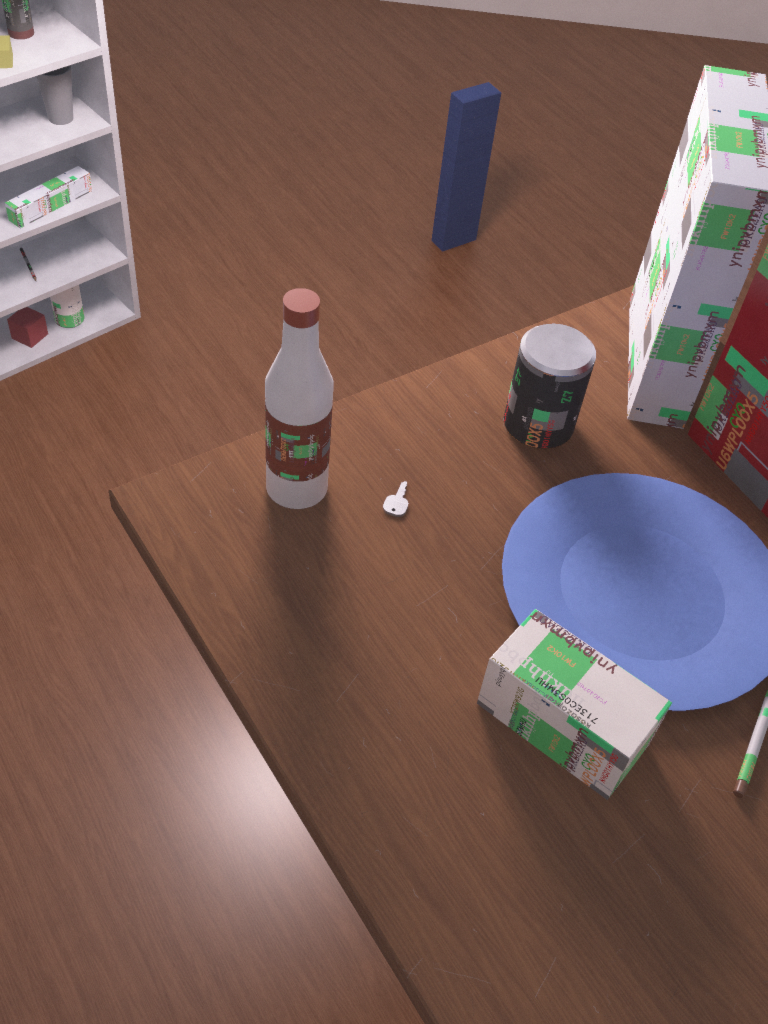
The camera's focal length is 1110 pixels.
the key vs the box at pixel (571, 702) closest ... the box
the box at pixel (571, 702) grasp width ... 94 mm
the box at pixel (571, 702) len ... 136 mm
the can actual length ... 126 mm
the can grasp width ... 72 mm
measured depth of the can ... 1059 mm
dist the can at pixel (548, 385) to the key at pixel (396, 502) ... 184 mm
